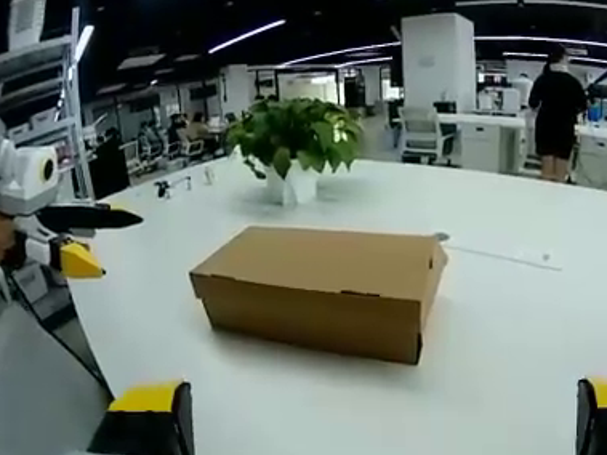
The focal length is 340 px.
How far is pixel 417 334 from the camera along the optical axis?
319 mm

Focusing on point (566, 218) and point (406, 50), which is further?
point (406, 50)

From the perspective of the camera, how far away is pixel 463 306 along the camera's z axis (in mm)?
412

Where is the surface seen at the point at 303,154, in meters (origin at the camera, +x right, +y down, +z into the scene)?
(-0.004, -0.180, 0.826)

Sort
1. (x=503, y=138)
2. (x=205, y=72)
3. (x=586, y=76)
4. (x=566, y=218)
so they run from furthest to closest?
(x=205, y=72), (x=586, y=76), (x=503, y=138), (x=566, y=218)

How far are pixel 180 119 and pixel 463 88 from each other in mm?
5232

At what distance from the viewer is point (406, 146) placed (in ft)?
11.621

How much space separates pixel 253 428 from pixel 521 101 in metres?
5.845

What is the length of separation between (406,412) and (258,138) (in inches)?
28.56

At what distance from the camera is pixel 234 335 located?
0.440m

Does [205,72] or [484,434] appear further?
[205,72]

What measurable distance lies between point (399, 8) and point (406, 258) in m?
5.785

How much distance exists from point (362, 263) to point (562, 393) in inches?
10.72

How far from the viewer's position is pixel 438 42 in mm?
4769

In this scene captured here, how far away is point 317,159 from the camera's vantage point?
2.815 feet

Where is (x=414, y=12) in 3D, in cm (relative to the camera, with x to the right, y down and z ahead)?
(169.2, -379.1, 478.0)

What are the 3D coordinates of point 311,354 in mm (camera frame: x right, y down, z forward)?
(5, 151, 384)

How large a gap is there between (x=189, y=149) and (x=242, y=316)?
19.435 feet

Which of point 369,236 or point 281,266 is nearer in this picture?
point 281,266

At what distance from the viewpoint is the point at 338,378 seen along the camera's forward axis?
0.339m

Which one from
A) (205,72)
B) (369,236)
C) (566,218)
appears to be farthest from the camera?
(205,72)

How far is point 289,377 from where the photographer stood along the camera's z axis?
0.354 m

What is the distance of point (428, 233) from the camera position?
649 mm
